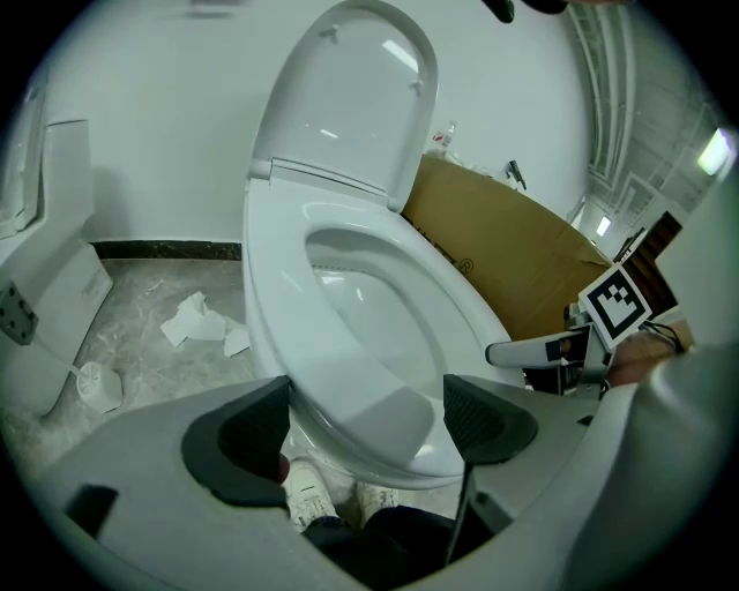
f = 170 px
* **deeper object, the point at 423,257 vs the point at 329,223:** The point at 423,257.
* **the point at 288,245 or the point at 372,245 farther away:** The point at 372,245.
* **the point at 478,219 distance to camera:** 32.1 cm.
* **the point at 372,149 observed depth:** 36.1 cm.
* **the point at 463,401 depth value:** 6.2 cm.
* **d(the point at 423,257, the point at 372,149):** 30.6 cm.
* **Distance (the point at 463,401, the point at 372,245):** 33.6 cm.
